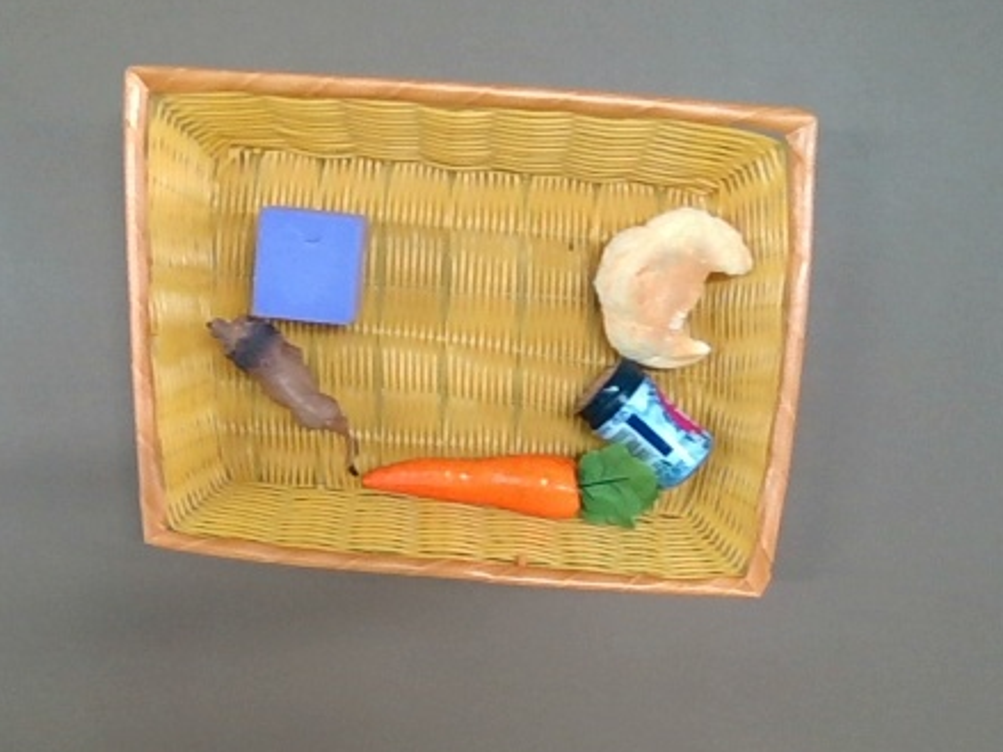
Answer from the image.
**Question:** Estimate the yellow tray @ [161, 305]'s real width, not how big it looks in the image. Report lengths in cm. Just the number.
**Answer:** 28.3

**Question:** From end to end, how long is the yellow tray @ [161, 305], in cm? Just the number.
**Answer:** 39.7

